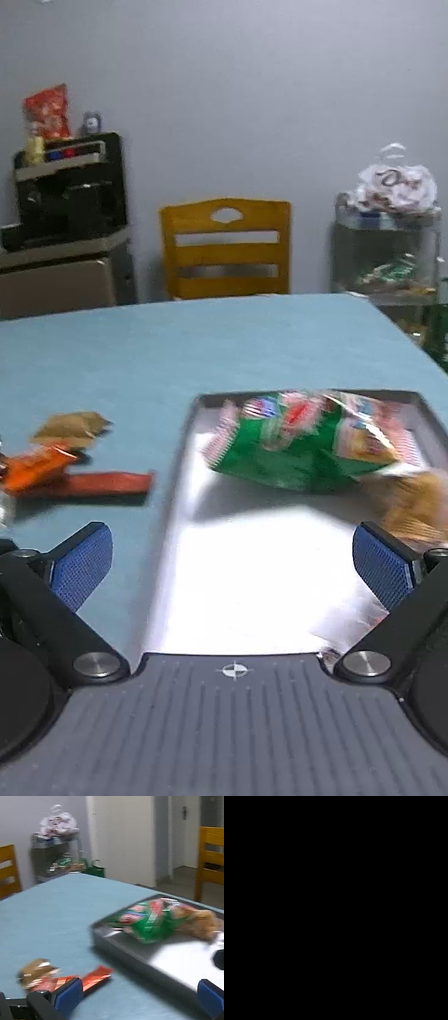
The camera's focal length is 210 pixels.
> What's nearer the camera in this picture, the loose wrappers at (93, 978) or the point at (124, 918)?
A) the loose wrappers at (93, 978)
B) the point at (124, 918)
A)
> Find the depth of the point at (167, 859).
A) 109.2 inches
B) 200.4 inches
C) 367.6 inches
A)
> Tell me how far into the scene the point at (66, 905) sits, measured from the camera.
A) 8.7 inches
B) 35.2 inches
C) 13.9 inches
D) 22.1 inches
D)
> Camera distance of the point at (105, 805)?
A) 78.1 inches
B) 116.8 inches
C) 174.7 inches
A)
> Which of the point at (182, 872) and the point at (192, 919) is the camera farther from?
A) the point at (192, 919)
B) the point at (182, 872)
B)
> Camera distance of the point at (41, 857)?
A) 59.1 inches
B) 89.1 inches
A)
